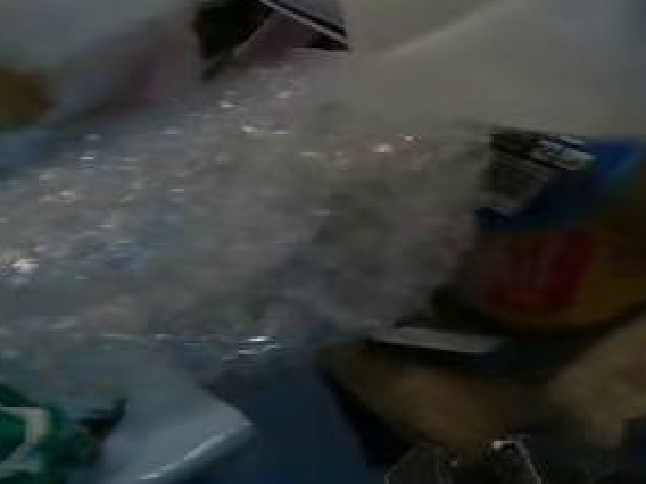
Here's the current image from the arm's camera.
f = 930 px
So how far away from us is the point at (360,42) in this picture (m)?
0.214 m.
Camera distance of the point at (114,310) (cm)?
Somewhere near 21.2 cm.
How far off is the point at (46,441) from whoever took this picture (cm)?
Depth: 18.2 cm.
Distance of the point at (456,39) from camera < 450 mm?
Yes.
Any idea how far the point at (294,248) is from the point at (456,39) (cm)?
approx 7.2 cm
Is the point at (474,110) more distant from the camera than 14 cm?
Yes.
